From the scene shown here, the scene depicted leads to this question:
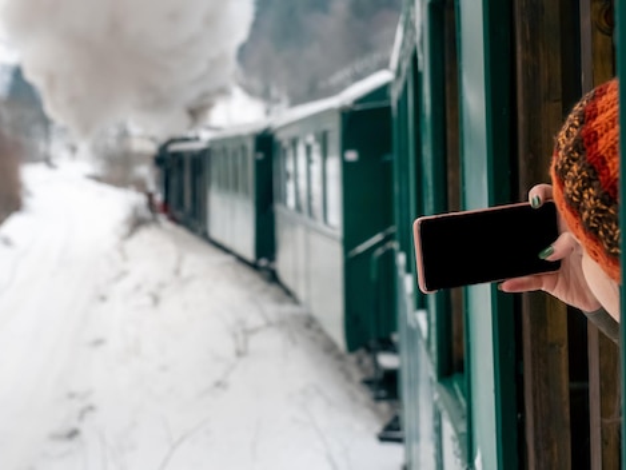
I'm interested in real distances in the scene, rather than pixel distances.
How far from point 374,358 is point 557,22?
6.93 meters

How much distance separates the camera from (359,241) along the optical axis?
7.96 metres

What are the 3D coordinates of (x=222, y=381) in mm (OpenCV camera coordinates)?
(-919, 1480, 8698)

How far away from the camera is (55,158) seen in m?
78.5

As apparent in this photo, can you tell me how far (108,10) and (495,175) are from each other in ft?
96.2

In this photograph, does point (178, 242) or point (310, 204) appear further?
point (178, 242)

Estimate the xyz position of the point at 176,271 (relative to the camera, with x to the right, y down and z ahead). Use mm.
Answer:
(-2493, 672, 15715)

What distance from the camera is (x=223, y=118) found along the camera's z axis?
35231 millimetres

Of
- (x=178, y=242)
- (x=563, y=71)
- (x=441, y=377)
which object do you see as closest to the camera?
(x=563, y=71)

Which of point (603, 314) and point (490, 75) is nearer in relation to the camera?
point (603, 314)

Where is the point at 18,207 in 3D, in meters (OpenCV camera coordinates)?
(-12.31, -1.14, 35.73)

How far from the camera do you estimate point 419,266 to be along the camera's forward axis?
48.2 inches

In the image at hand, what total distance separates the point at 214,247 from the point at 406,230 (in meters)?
15.1

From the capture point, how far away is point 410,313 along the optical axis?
4786mm

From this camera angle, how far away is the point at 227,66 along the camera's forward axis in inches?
1317

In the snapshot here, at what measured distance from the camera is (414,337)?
4.86m

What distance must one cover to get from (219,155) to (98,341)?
818 centimetres

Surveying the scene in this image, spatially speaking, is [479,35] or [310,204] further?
[310,204]

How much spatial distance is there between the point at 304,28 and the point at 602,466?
214ft

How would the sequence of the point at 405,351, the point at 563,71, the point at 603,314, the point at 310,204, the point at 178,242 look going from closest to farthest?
1. the point at 603,314
2. the point at 563,71
3. the point at 405,351
4. the point at 310,204
5. the point at 178,242

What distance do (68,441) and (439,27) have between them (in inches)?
216

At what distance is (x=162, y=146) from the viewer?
3047 centimetres

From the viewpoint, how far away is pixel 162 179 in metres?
30.9
